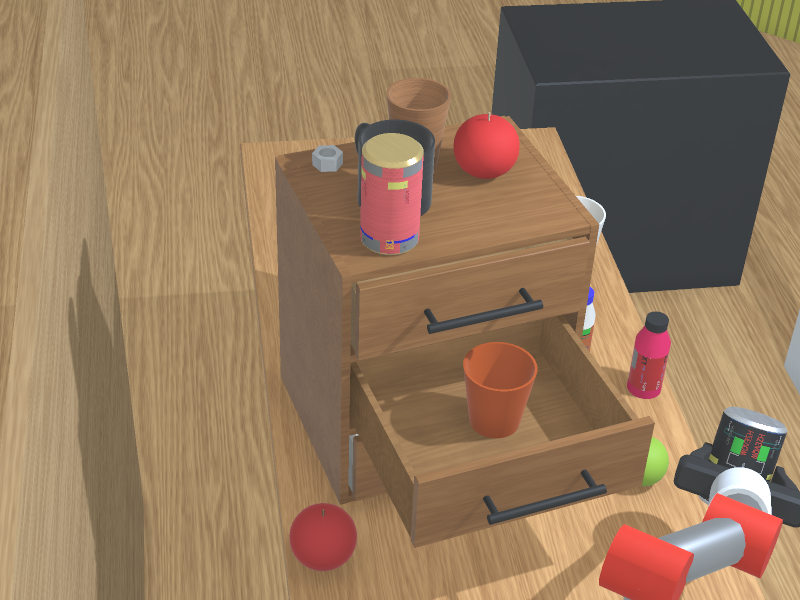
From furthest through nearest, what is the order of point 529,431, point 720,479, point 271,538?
point 271,538 > point 529,431 > point 720,479

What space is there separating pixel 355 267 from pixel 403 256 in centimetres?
5.7

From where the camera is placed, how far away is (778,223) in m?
3.754

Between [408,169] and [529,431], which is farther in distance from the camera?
[529,431]

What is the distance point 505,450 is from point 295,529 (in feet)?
0.859

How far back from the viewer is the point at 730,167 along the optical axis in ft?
10.768

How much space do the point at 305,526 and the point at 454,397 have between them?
0.799 feet

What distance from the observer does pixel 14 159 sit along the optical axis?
12.693 ft

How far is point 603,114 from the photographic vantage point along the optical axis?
3132 mm

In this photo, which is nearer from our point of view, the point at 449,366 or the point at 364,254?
the point at 364,254

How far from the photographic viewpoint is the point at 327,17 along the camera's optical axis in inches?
181.10

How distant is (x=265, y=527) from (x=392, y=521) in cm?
119.7

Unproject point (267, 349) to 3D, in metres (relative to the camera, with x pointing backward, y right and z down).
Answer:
(-1.930, -0.186, 0.070)

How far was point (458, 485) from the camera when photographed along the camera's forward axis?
1.450 metres

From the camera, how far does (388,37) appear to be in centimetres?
450.6

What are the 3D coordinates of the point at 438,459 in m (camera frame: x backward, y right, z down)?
(-1.592, 0.045, 0.185)

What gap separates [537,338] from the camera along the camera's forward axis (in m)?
1.735
